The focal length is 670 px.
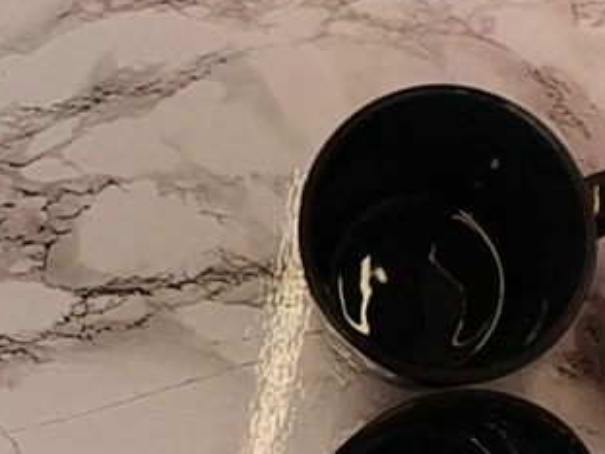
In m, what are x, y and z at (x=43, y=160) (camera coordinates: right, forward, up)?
(-0.119, 0.292, 0.031)

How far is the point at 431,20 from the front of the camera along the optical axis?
30.5 cm

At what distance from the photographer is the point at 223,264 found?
274 millimetres

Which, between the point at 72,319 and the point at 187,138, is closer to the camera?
the point at 72,319

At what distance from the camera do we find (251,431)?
0.832ft

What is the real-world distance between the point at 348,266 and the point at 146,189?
94 mm

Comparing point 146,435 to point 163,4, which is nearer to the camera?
point 146,435

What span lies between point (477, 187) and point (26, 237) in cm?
19.3

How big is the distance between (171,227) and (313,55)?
0.336 feet

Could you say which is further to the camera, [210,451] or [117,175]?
[117,175]

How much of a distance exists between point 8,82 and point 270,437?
0.695ft

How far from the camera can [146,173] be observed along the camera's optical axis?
0.287 meters

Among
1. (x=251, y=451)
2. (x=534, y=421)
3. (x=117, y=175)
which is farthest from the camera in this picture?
(x=117, y=175)

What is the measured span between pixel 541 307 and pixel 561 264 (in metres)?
0.019

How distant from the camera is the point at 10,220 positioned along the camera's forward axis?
0.929ft

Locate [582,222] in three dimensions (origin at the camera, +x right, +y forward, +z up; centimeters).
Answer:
(8.4, 18.8, 0.1)

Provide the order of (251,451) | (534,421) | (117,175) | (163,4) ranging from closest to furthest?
1. (534,421)
2. (251,451)
3. (117,175)
4. (163,4)

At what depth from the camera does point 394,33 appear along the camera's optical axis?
30.3cm

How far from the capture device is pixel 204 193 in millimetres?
283

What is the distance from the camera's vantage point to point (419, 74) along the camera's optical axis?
0.296 metres

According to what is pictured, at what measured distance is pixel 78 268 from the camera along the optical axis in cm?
27.5

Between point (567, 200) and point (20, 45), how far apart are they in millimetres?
267

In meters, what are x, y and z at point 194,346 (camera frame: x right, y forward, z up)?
(-0.043, 0.264, -0.048)
